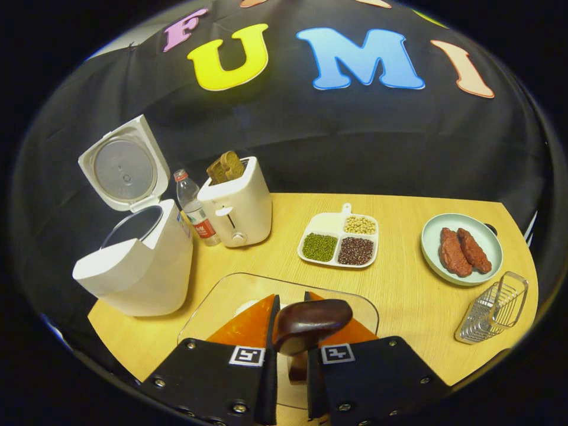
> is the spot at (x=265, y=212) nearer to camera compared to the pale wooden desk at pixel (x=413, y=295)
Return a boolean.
false
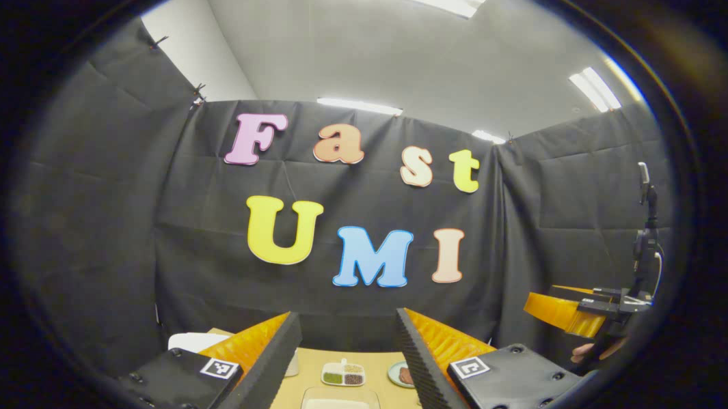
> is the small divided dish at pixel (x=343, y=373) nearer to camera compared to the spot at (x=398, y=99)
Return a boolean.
true
